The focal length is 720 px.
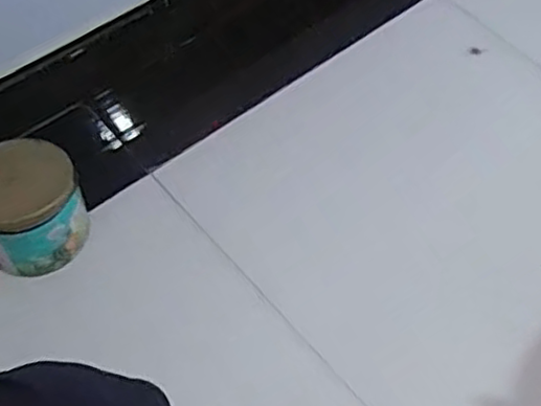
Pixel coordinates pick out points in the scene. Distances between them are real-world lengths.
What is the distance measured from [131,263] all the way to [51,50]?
296 millimetres

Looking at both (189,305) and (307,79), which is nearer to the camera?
(189,305)

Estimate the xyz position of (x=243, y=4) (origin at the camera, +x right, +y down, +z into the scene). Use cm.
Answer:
(-4.3, -31.0, 112.9)

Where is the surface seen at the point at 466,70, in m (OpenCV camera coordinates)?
(0.301, -0.204, 1.118)

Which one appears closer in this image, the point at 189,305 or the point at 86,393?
the point at 86,393

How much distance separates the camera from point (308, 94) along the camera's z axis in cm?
108.6

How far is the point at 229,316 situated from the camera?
3.195 feet

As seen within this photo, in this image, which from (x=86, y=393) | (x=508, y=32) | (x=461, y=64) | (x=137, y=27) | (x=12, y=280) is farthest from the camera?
(x=508, y=32)

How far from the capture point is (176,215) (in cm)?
98.1

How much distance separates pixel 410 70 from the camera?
1.110 m

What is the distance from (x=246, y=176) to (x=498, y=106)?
398mm

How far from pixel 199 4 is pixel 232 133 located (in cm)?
20.3

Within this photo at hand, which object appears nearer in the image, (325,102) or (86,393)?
(86,393)

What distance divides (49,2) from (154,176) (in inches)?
10.66

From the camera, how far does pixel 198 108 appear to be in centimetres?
121.2

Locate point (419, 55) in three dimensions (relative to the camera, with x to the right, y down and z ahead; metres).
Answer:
(0.230, -0.227, 1.121)

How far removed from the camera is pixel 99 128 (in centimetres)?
108.7

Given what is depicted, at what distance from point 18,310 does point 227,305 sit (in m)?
0.272

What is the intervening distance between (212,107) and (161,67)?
5.66 inches

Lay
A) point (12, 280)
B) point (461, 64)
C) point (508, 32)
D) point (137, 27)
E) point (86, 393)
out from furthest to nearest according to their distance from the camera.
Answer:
point (508, 32) > point (461, 64) > point (137, 27) > point (12, 280) > point (86, 393)

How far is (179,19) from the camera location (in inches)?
41.90

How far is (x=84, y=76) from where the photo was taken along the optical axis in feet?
3.313

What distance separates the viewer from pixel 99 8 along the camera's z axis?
0.923 meters
